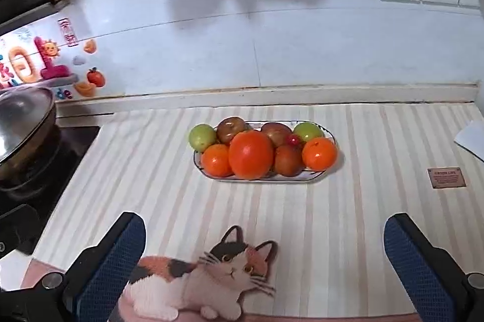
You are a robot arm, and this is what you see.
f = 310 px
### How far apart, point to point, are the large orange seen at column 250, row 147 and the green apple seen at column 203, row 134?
11.6 cm

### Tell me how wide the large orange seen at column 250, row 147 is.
7.6 cm

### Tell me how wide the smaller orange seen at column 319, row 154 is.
6.2 cm

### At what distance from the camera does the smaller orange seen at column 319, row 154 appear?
52.0 cm

